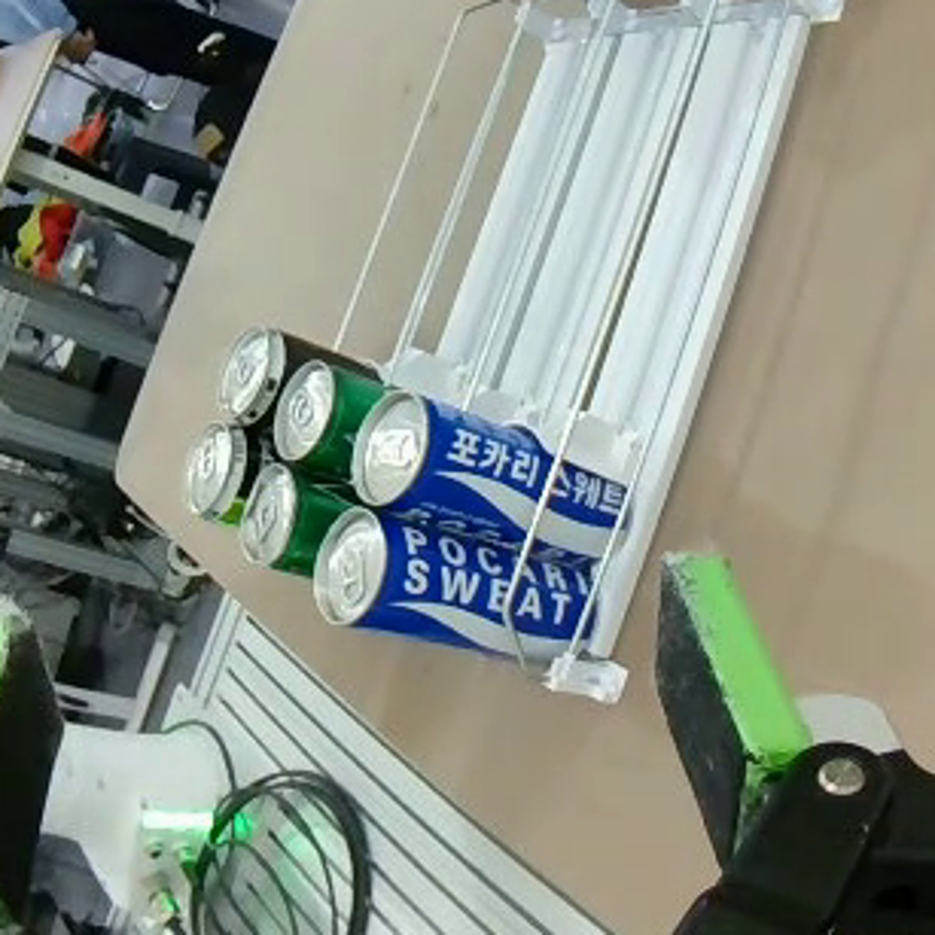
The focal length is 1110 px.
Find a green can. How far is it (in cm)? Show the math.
Pixel: (324, 406)
Opposite edges: (300, 471), (342, 370)
Size in pixels = √((342 - 300)² + (471 - 370)²) = 109 px
True size ≈ 5.3 cm
Depth = focal length · true size / size in pixels = 1110 · 5.3 / 109 = 54.0 cm
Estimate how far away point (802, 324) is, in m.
0.50
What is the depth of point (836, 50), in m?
0.53
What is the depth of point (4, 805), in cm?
10.5
